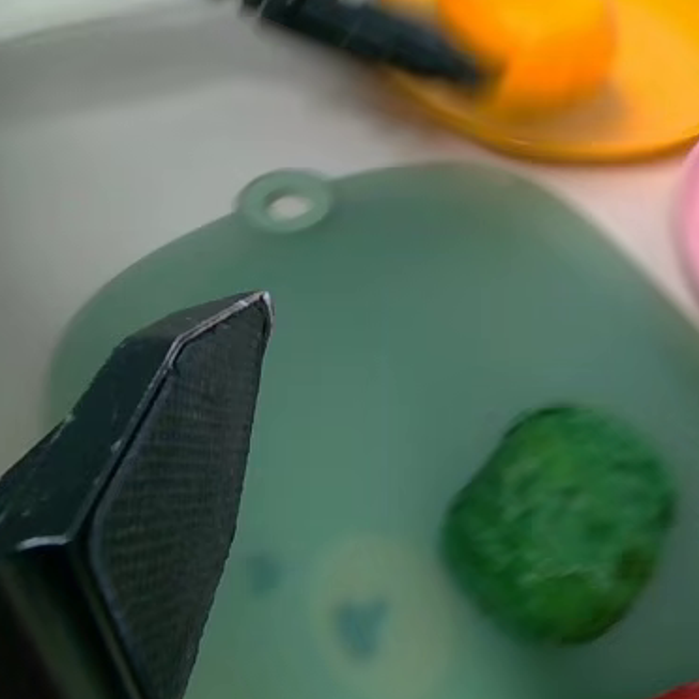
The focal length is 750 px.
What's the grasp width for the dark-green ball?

I'd put it at 4.8 centimeters.

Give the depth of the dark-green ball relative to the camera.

17.7 centimeters, roughly.

